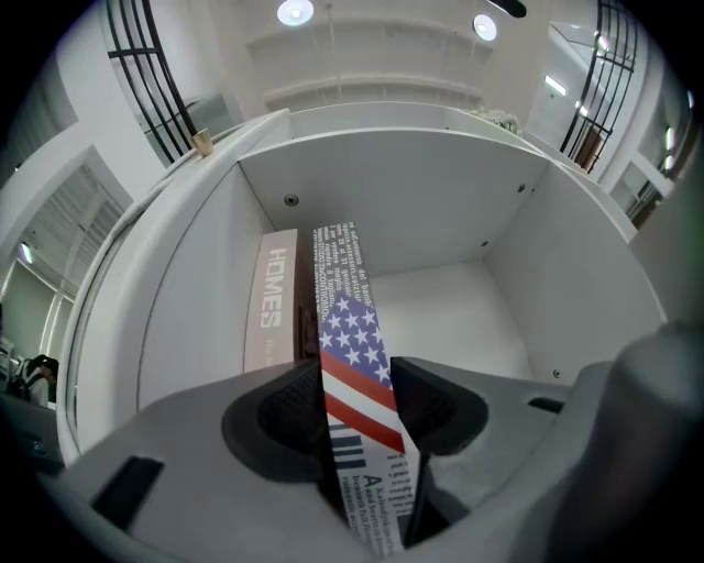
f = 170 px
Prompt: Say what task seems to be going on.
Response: A gripper seems to be placing a book-like item into a white compartment or taking it out.

Prompt: If you measured straight from the spot at pixel column 404, row 192 to the pale book marked HOMES at pixel column 278, row 297 with a ruler, what would you get? Tell me briefly.
Response: Around 16.4 centimeters.

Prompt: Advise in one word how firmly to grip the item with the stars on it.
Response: Gently

Prompt: How far is it from the spot at pixel column 255, row 178 over to the spot at pixel column 310, row 296? Tell me briefly.
Response: Around 12.8 centimeters, point to point.

Prompt: Please report the distance between the lens and the spot at pixel column 310, row 296. Answer in a sentence.
Response: It's roughly 16.9 centimeters from the lens.

Prompt: Give me the range from the camera to the pale book marked HOMES at pixel column 278, row 297. Tell me briefly.
Response: 11.7 centimeters.

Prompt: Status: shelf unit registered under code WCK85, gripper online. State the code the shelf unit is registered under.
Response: The shelf unit is registered under code WCK85.

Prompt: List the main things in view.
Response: A gripper, a narrow item with a stars-and-stripes design, a box-like item marked HOMES, a white open compartment and dark metal bars are in view.

